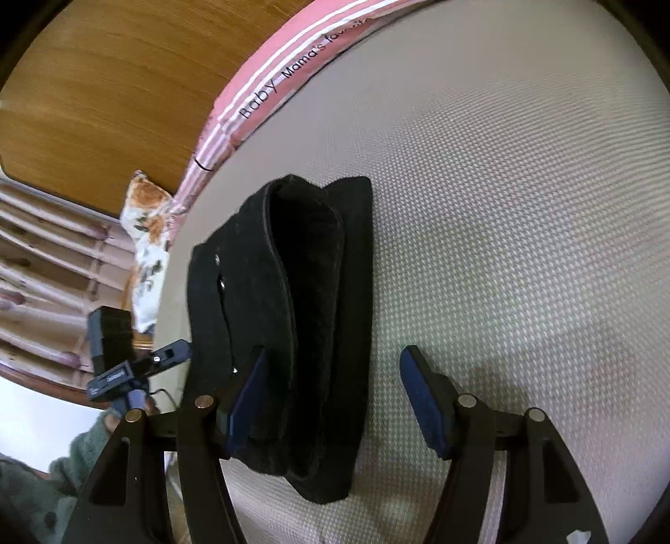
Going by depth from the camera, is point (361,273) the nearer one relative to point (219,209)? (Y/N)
Y
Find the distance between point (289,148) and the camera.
28.1cm
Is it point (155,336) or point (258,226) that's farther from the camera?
Point (155,336)
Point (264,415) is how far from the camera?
11.2cm
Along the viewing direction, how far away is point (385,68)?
19.9cm
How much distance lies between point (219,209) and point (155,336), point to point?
52.7cm
